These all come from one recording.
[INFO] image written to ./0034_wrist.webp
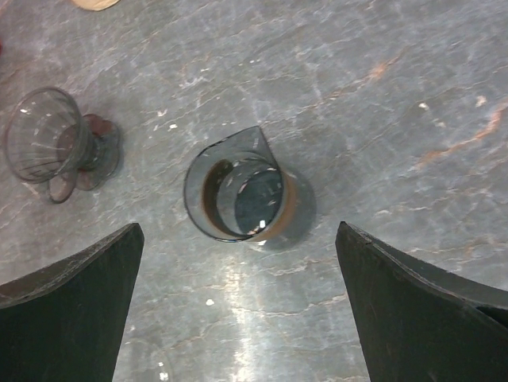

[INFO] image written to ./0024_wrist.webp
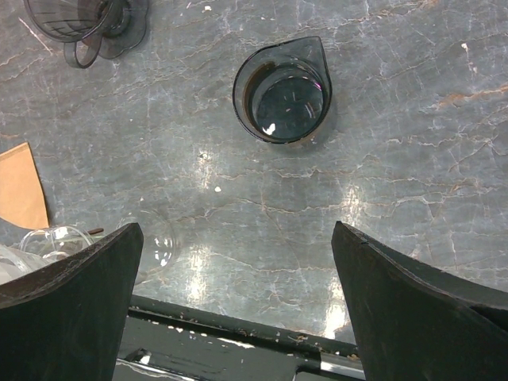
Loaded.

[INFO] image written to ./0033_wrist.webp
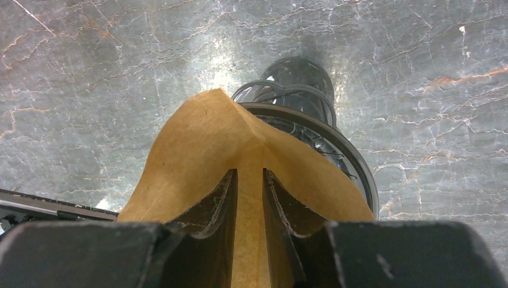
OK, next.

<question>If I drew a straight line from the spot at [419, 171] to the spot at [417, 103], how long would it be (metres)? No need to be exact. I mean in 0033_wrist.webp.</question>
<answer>0.09 meters</answer>
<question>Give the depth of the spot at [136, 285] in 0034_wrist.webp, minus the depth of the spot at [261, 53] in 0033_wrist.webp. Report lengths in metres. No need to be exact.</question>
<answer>0.09 meters</answer>
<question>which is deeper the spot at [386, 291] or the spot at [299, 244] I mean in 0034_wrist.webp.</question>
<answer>The spot at [299, 244]</answer>
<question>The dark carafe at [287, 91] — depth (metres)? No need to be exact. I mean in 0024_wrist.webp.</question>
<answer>0.37 meters</answer>
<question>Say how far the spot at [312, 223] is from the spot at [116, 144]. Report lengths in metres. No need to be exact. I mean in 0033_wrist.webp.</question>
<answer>0.39 meters</answer>
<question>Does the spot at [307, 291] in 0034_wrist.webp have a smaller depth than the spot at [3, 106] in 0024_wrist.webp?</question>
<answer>Yep</answer>
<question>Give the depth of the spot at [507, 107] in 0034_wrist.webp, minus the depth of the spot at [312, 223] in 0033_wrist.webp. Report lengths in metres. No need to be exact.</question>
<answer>0.24 meters</answer>
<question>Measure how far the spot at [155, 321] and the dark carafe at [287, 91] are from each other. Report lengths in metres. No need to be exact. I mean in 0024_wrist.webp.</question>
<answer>0.32 meters</answer>
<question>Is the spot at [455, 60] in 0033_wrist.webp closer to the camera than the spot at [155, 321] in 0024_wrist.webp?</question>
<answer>Yep</answer>
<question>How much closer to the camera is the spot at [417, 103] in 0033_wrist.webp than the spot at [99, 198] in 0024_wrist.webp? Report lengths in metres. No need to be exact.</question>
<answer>0.15 meters</answer>
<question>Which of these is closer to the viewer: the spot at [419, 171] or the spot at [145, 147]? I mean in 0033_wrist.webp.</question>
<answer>The spot at [419, 171]</answer>
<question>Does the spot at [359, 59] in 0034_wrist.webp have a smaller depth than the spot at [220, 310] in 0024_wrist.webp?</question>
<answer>Yep</answer>
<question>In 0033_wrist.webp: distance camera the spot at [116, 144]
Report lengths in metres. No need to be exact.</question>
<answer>0.39 meters</answer>
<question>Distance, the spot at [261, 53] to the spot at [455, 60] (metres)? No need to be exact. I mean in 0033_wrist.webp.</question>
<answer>0.20 meters</answer>
